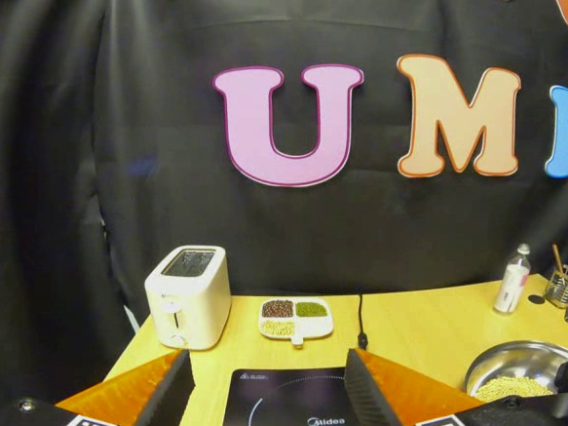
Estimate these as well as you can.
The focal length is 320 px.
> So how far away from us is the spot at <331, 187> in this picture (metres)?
Approximately 0.670 metres.
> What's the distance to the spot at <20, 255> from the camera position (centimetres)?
Close to 45.6 centimetres.
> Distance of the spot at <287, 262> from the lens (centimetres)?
73.2 centimetres.
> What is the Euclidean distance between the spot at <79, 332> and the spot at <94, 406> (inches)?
I'd say 29.2 inches.
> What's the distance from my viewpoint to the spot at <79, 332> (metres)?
Close to 0.608 metres.
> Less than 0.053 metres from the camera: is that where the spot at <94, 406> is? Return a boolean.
false
